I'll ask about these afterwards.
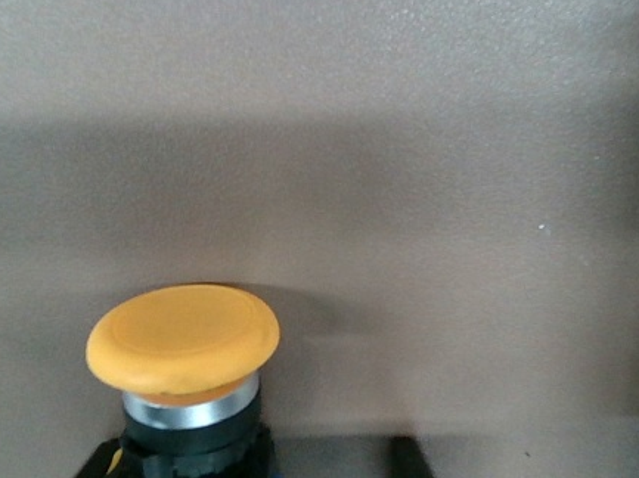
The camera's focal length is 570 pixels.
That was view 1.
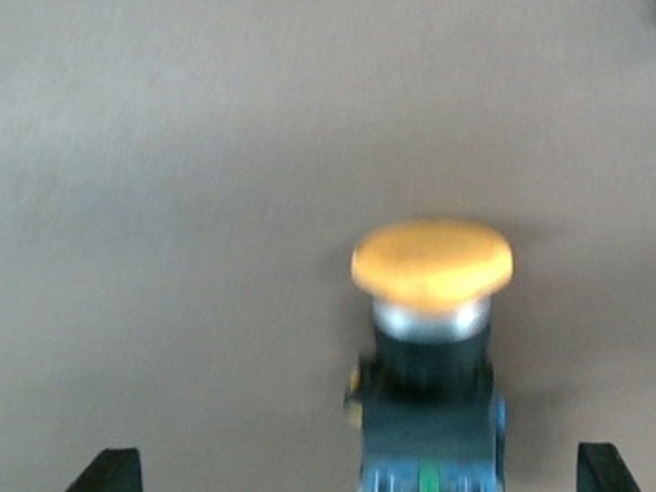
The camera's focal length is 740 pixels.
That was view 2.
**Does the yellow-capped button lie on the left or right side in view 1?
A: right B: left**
B

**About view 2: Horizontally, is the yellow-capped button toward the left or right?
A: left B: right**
B

